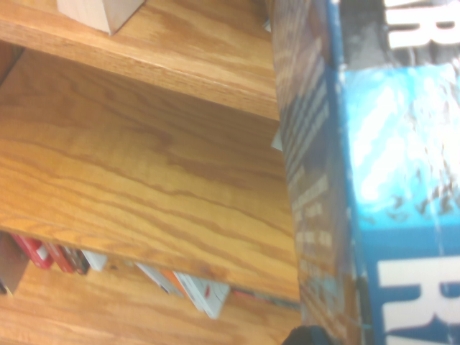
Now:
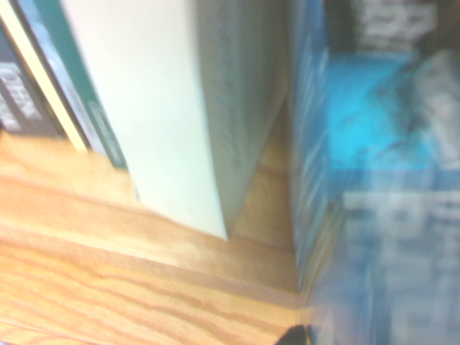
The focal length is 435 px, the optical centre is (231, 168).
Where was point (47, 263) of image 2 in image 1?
[13, 165]
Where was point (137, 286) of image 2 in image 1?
[89, 186]
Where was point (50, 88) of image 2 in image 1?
out of view
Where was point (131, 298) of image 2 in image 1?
[84, 195]
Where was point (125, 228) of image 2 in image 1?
[53, 23]
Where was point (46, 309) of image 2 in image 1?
[11, 198]
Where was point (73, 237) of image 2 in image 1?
[20, 24]
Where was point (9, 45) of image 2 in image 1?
out of view
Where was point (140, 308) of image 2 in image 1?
[91, 202]
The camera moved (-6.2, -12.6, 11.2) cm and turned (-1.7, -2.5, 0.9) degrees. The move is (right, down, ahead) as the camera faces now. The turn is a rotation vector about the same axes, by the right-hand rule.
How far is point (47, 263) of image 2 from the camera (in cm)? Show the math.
Same point in image 1: (13, 165)
Lens distortion: small
Without the rotation = (13, 165) rotated by (1.7, 2.5, -0.9) degrees = (36, 155)
Parallax in y = 155 − 263 = -108 px
Pixels from centre = 155 − 168 = -13 px
Depth = (focal length × move down − pixels from centre × move ahead) / parallax = (435 × (-12.6) − (-13) × 11.2) / (-108) = (-5481 − (-145.6)) / (-108) = -5335.4 / (-108) = 49.4 cm
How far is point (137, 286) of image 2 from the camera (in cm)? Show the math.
Same point in image 1: (89, 186)
Lens distortion: small
Without the rotation = (89, 186) rotated by (1.7, 2.5, -0.9) degrees = (110, 175)
Parallax in y = 175 − 286 = -111 px
Pixels from centre = 175 − 168 = 7 px
Depth = (focal length × move down − pixels from centre × move ahead) / parallax = (435 × (-12.6) − 7 × 11.2) / (-111) = (-5481 − 78.4) / (-111) = -5559.4 / (-111) = 50.1 cm
